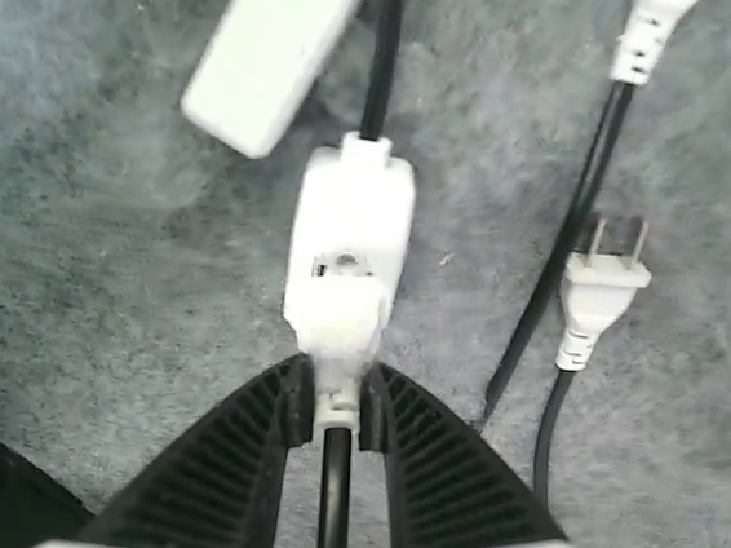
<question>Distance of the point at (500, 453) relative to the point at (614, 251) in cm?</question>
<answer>8.8</answer>
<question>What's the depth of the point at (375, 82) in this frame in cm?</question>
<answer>14.6</answer>
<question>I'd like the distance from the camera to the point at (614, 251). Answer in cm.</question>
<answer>17.1</answer>
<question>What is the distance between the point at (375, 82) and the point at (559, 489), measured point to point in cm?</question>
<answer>16.7</answer>
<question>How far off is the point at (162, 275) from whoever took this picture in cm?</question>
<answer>18.2</answer>
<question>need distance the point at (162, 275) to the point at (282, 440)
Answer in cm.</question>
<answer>9.1</answer>
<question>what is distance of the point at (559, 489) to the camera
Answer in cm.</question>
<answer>22.2</answer>
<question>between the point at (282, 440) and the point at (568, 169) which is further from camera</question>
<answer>point at (568, 169)</answer>
